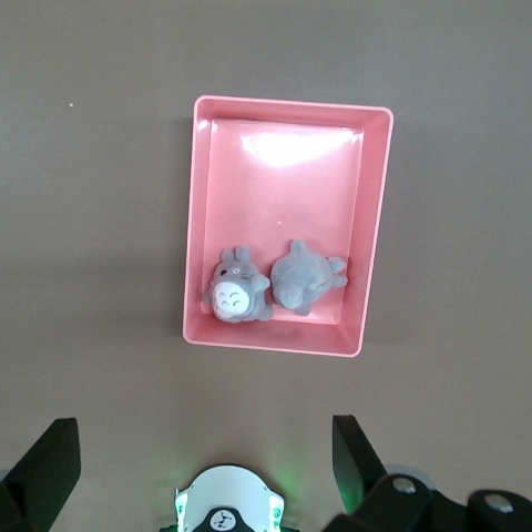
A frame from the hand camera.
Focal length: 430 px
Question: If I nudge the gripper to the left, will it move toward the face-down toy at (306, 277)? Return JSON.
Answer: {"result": false}

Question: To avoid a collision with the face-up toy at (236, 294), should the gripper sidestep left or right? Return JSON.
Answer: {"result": "left"}

